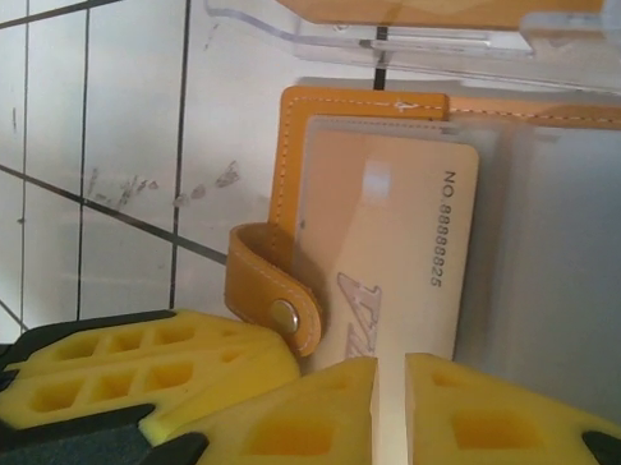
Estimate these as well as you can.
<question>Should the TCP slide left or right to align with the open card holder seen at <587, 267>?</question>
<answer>Right, as far as I can tell.</answer>
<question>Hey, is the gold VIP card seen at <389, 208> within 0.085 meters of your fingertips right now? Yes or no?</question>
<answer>yes</answer>
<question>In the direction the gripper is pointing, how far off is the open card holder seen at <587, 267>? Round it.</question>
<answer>1 centimeter ahead.</answer>
